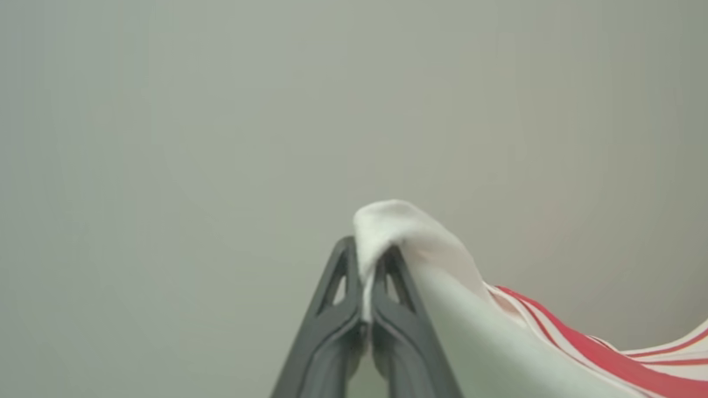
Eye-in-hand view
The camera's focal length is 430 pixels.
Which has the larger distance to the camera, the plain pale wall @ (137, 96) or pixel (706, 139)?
Pixel (706, 139)
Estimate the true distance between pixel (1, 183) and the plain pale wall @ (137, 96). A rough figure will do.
Around 119mm
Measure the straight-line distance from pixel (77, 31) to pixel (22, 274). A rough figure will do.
Around 197mm
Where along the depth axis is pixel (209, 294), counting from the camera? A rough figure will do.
Around 315mm
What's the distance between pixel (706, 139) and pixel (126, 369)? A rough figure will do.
Around 514mm
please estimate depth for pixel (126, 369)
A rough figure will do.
Around 307mm
